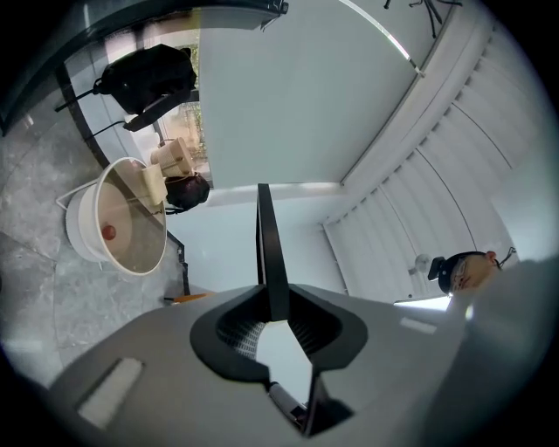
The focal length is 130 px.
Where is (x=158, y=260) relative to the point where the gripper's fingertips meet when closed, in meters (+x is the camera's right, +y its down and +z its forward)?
(-0.722, 0.174, 0.502)

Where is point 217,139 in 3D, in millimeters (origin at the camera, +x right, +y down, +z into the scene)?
(-458, -626, 842)

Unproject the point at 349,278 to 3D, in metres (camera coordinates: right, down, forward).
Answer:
(1.359, 1.074, 2.217)

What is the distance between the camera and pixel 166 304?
1.066 meters

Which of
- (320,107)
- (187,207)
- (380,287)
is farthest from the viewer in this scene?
(380,287)

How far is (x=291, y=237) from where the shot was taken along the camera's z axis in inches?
94.75

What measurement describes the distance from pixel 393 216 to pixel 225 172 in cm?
210.8

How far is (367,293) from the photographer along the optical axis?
1.911 m

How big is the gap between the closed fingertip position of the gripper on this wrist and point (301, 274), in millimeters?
2251

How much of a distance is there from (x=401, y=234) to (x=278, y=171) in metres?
1.764

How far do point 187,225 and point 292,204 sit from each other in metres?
1.307

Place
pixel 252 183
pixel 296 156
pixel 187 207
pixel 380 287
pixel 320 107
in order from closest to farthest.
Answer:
pixel 320 107
pixel 187 207
pixel 296 156
pixel 252 183
pixel 380 287

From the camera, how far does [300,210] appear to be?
1.860 m

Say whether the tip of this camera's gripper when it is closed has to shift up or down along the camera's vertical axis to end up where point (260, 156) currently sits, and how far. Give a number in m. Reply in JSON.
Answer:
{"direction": "up", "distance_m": 0.653}

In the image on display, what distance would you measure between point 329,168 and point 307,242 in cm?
141.2

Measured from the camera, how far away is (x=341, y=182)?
1842mm

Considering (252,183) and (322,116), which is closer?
(322,116)

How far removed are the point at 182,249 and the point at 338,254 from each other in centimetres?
274.9

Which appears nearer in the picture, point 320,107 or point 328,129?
point 320,107

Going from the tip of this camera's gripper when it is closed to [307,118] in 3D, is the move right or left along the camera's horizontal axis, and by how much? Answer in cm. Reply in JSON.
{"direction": "right", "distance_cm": 22.1}

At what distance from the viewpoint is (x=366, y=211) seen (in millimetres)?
1867

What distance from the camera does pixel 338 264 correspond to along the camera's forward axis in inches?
91.75

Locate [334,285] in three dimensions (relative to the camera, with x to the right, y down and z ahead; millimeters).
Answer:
(1051, 1177, 2198)

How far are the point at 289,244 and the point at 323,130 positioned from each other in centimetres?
182.1

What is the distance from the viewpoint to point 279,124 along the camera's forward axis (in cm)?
87.9

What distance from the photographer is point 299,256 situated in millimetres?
2291

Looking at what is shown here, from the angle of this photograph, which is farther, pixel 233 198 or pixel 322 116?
pixel 233 198
